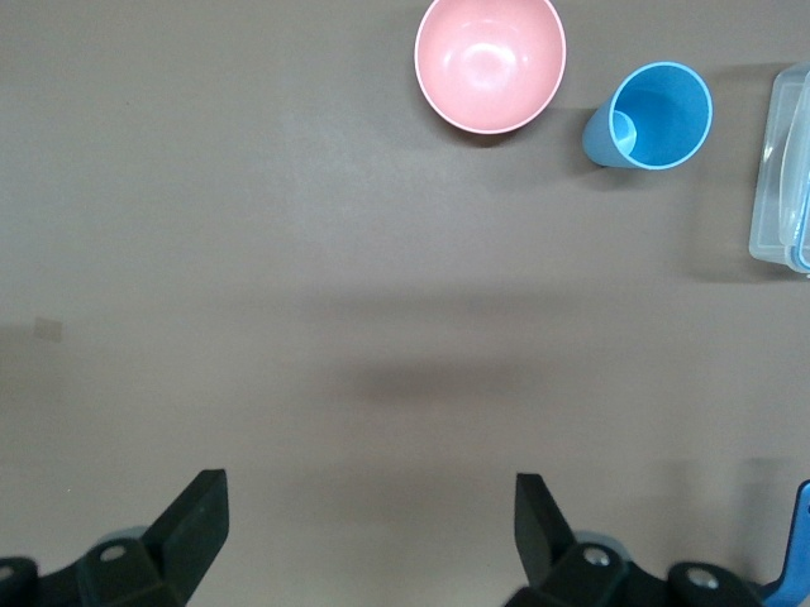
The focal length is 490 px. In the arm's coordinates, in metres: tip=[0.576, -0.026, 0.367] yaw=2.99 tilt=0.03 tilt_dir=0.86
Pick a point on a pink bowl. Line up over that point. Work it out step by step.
Pink bowl: pixel (487, 56)
Spot straight below the gripper: (400, 312)
Error right in the image ≈ 0.088 m
Error up in the image ≈ 0.252 m
Image right, in the arm's axes = (cos(yaw), sin(yaw)) = (cos(2.99), sin(2.99)) = (-0.989, 0.151)
Image up, in the arm's axes = (-sin(yaw), cos(yaw)) = (-0.151, -0.989)
Move = error right × image right + error up × image up = 0.088 × (-0.989, 0.151) + 0.252 × (-0.151, -0.989) = (-0.125, -0.236) m
New position = tip + move = (0.576, -0.026) + (-0.125, -0.236) = (0.451, -0.262) m
Distance to move = √((-0.125)² + (-0.236)²) = 0.267 m
Lined up before moving (within 0.02 m)? 0.267 ≥ 0.02, so no
